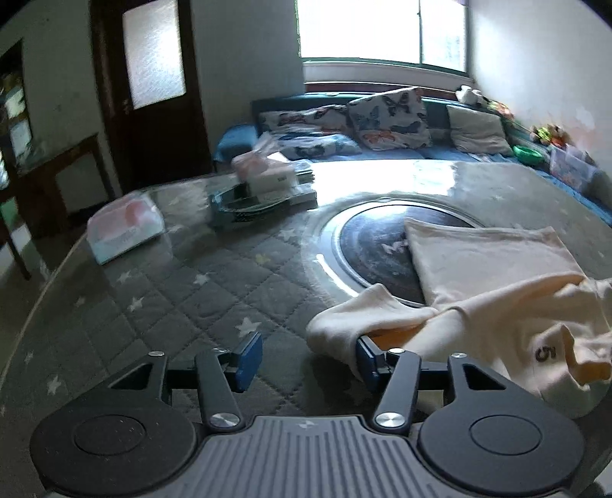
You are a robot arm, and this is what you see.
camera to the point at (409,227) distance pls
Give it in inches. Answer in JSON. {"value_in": 14.6}
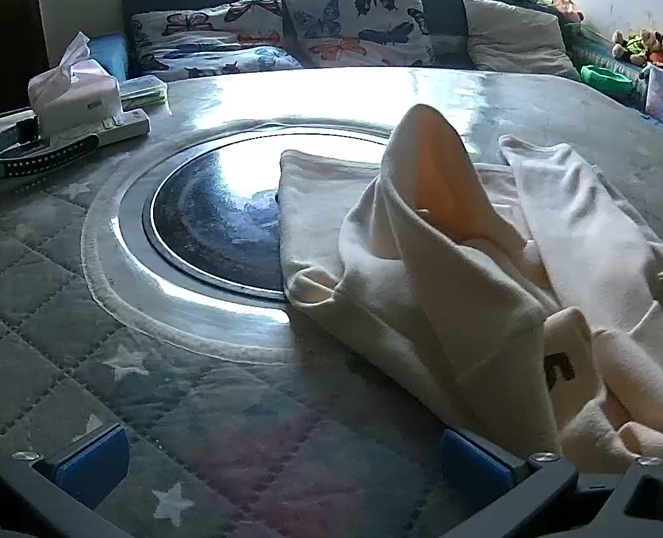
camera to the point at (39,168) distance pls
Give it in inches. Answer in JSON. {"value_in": 14.2}
